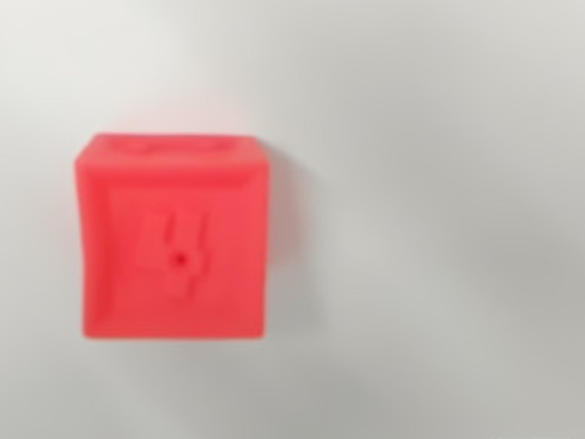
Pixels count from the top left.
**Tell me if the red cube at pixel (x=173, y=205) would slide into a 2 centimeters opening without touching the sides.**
No

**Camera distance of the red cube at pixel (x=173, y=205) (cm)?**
Approximately 21.9 centimeters.

